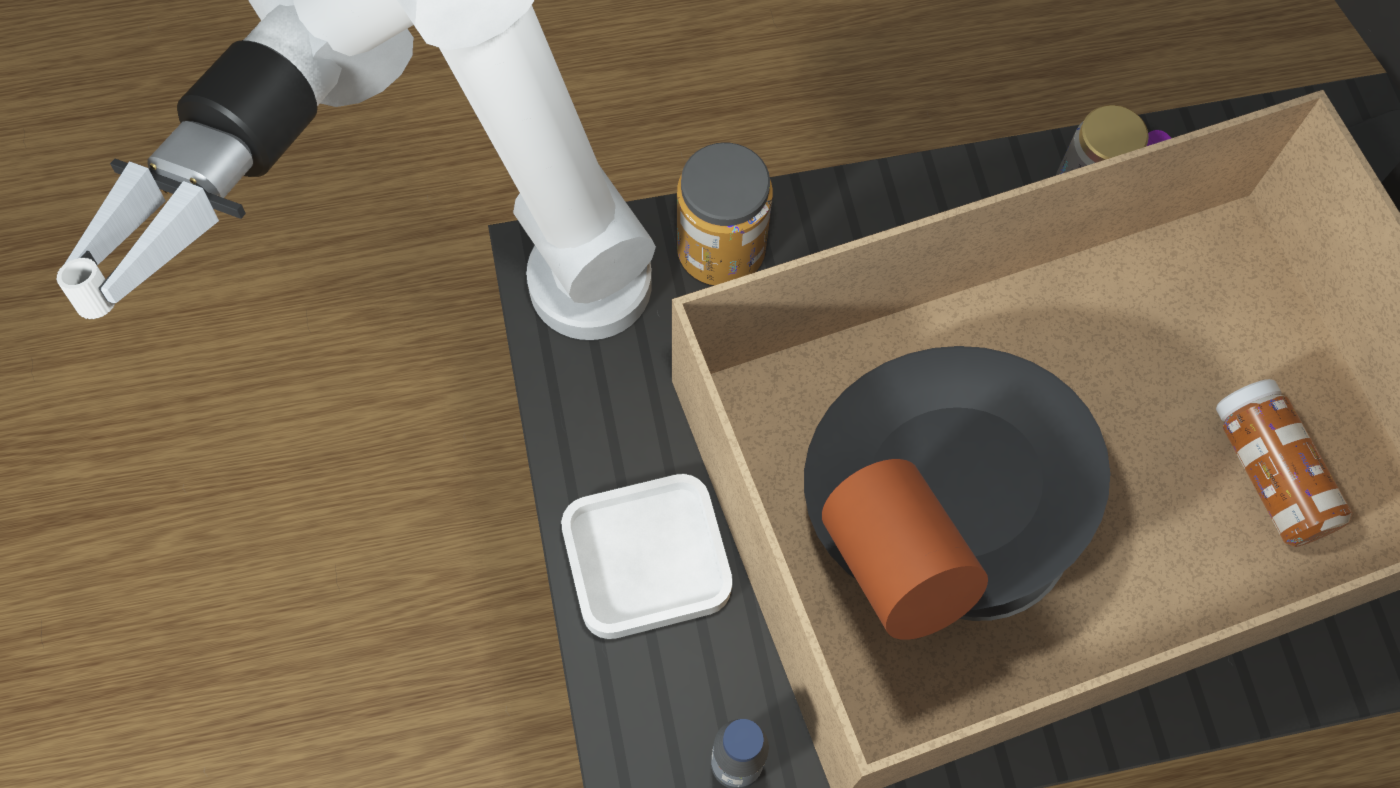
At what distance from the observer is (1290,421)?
1261 millimetres

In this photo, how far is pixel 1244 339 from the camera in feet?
4.449

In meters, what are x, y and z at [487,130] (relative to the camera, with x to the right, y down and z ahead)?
(-0.152, -0.189, 1.042)

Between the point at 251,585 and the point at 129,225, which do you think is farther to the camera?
the point at 251,585

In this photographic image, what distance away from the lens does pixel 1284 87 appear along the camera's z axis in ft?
7.180

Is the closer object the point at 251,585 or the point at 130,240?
the point at 251,585

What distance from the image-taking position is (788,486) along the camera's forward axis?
1293 mm

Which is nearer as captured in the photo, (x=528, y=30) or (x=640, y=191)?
(x=528, y=30)

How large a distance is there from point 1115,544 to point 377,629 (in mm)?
978

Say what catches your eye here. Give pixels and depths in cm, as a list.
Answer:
- mug [903,549]: 105.8 cm
- jar [723,213]: 125.5 cm

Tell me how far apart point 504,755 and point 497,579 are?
8.80 inches

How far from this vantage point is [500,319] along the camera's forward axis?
2.020m

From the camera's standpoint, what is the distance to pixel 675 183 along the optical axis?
2.107 m

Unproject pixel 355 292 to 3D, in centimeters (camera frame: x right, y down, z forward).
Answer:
(-48.1, -14.2, 203.2)

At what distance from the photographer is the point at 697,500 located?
128.7 cm

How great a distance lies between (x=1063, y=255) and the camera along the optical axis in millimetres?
1382

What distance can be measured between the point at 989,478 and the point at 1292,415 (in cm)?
28.2

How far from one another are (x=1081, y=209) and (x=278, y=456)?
3.717ft
